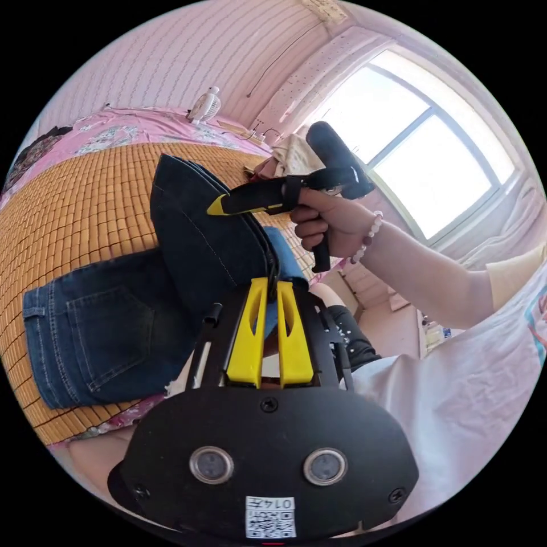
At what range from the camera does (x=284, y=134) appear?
53.12 inches

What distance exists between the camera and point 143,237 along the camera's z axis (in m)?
0.269

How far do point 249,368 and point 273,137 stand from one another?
6.746 feet

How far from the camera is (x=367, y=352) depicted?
0.284 meters

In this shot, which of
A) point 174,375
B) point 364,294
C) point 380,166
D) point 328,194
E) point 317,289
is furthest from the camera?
point 364,294

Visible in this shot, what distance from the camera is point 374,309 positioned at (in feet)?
5.165

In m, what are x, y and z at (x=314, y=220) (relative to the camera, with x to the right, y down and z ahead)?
(0.043, -0.065, 0.170)

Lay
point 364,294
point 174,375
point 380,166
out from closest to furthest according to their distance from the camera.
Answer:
point 174,375 < point 380,166 < point 364,294

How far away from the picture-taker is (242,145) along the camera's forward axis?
0.860 metres

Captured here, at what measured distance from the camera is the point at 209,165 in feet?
1.754

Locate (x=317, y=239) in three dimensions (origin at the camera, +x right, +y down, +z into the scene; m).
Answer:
(0.048, -0.046, 0.180)

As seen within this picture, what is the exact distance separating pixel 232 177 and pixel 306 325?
2.256 ft

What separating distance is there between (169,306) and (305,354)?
25.7 centimetres

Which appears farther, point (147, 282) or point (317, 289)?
point (317, 289)

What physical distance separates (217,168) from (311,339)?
0.734 m

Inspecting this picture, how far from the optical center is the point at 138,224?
0.273m

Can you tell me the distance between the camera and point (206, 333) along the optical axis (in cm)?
7.5

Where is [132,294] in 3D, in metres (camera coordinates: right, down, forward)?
(-0.243, 0.027, 0.206)

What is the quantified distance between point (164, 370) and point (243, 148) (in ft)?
3.867

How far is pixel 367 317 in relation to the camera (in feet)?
5.129

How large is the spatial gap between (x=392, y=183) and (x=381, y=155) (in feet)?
1.053

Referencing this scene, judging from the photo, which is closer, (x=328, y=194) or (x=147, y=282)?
(x=328, y=194)

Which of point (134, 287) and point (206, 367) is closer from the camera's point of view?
point (206, 367)
